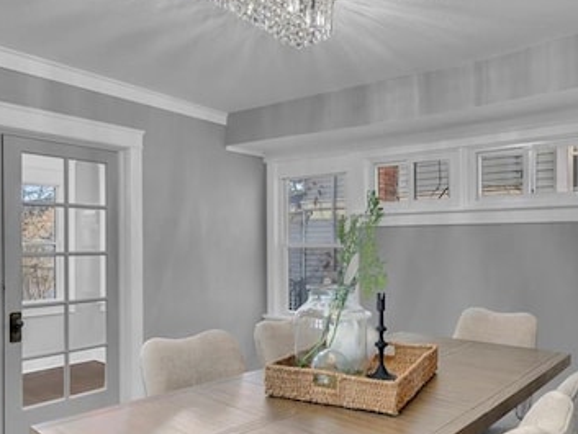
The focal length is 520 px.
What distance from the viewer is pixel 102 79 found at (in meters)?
3.58

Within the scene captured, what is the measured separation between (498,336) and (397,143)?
1.72 metres

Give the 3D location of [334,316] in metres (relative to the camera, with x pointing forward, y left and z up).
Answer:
(1.74, -0.16, -0.34)

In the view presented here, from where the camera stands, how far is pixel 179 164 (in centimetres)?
408

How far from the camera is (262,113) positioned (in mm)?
4203

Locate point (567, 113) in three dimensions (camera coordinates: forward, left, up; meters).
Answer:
(3.16, -1.73, 0.64)

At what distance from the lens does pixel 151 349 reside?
2.09 meters

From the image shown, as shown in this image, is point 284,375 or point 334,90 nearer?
point 284,375

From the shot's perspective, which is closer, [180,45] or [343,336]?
[343,336]

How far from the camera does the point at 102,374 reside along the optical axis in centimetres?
367

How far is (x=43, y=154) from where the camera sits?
11.3 ft

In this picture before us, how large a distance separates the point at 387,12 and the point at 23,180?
2.40m

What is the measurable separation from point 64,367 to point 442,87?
10.0 feet

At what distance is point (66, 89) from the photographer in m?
3.44

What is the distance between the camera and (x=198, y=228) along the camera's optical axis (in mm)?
4197

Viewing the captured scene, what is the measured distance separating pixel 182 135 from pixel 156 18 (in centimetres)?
151

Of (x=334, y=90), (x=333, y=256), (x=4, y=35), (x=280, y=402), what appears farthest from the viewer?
(x=333, y=256)

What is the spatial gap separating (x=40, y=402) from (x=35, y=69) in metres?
2.06

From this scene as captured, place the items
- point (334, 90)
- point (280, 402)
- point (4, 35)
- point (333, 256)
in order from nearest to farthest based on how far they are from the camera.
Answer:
point (280, 402), point (4, 35), point (334, 90), point (333, 256)

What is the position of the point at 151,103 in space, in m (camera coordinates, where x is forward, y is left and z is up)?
(3.91, 1.00, 0.82)

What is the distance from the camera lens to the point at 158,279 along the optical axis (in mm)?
3884

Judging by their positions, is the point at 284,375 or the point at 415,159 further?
the point at 415,159

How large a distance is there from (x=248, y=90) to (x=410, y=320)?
206cm
